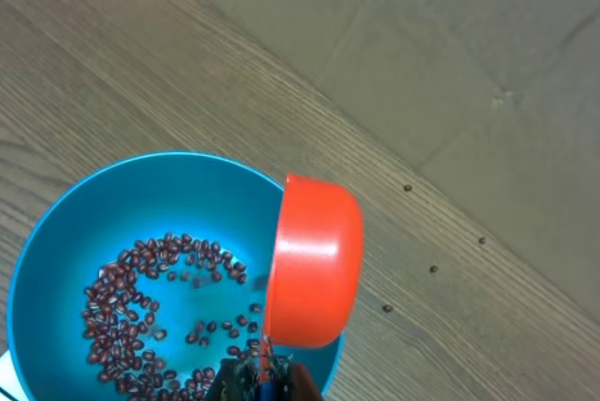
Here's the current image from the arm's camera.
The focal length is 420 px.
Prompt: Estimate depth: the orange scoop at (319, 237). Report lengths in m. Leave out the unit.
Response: 0.128

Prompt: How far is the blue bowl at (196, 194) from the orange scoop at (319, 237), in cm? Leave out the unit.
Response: 15.3

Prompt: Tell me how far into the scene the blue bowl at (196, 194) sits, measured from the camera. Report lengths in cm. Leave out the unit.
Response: 26.5

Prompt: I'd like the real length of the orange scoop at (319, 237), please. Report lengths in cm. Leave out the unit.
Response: 5.5

